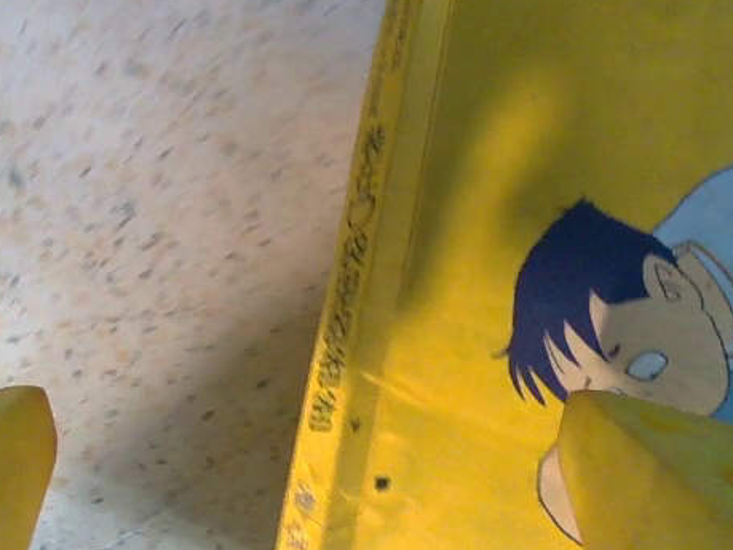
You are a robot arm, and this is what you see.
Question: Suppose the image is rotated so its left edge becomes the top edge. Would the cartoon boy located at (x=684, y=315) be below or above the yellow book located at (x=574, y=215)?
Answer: below

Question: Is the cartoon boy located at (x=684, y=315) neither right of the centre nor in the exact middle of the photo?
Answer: no

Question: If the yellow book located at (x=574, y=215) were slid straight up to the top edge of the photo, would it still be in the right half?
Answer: yes

